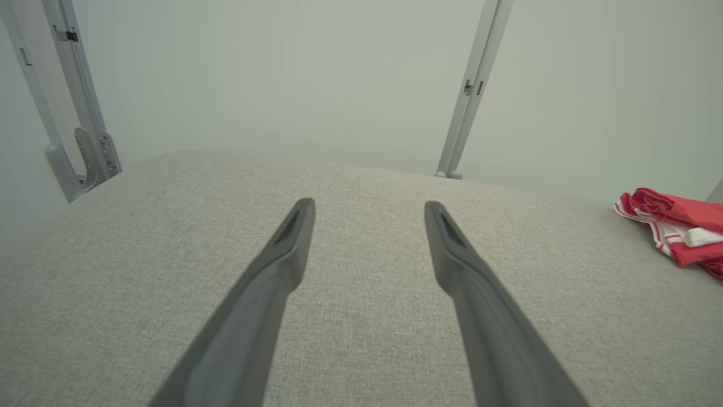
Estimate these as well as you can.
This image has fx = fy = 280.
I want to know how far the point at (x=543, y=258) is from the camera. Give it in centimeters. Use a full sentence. The distance between the lens and the point at (x=543, y=258) is 30.3 cm.
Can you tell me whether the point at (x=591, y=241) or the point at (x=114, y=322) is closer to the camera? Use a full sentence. Comparing the point at (x=591, y=241) with the point at (x=114, y=322), the nearer to the camera is the point at (x=114, y=322).
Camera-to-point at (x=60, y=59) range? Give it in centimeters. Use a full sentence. In camera coordinates, the point at (x=60, y=59) has a depth of 59.5 cm.
